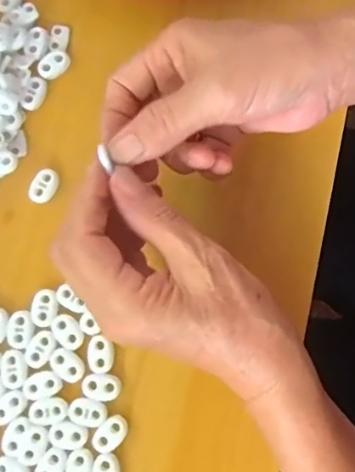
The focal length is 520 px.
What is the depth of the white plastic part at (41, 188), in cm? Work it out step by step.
Edge pixels: (54, 170), (33, 202)
Actual size ≈ 2.5 cm
Size in the image = √((54 − 33)² + (202 − 170)²) = 38 px
Distance from the camera = focal length × actual size ÷ size in the image = 520 × 2.5 ÷ 38 = 34.2 cm
